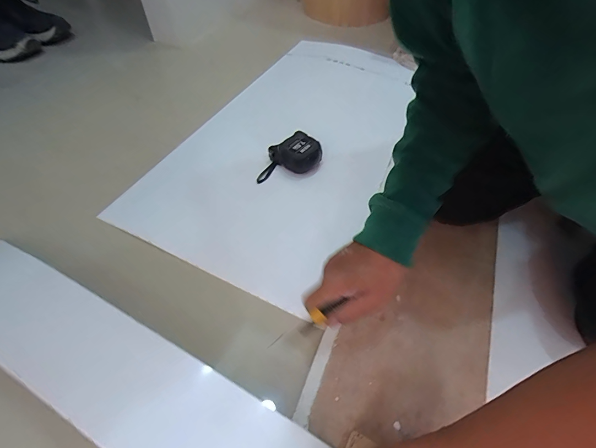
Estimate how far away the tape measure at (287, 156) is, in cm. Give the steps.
Edges: (256, 180), (320, 143)
True size: about 14.1 cm
Apparent size = sqrt((320 - 256)^2 + (180 - 143)^2) = 74 px
Focal length: about 320 px
Depth = focal length * true size / apparent size = 320 * 14.1 / 74 = 61.0 cm
